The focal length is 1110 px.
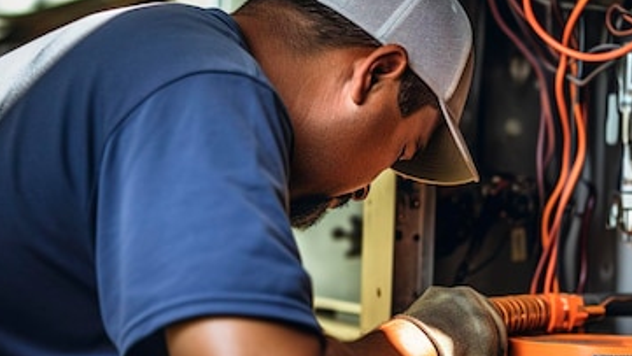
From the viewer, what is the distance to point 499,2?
188 centimetres

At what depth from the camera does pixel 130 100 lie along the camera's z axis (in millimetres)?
1087

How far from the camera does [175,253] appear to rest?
98cm

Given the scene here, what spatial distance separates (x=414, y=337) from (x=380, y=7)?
0.39 metres

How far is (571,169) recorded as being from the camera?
1895 mm

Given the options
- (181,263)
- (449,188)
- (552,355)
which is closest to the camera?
(181,263)

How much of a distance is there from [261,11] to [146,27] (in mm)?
199

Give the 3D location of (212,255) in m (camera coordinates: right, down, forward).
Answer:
(-0.09, 0.07, 0.97)

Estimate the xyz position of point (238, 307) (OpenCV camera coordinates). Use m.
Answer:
(-0.07, 0.11, 0.96)

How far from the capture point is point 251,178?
1020 mm

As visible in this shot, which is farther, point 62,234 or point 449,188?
point 449,188

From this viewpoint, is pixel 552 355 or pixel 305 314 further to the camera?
pixel 552 355

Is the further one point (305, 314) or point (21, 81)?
point (21, 81)

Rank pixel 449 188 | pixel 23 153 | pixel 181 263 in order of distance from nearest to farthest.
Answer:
1. pixel 181 263
2. pixel 23 153
3. pixel 449 188

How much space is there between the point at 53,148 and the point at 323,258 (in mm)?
948

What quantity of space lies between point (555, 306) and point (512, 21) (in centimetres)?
57

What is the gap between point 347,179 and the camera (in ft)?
4.47

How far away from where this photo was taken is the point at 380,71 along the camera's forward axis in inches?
51.7

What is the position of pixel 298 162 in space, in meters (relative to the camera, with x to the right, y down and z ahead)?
(-0.02, -0.02, 1.32)

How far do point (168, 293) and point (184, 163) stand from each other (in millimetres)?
120

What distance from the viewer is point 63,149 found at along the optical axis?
44.7 inches

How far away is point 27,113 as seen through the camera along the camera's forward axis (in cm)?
117

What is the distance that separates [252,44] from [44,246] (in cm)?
35
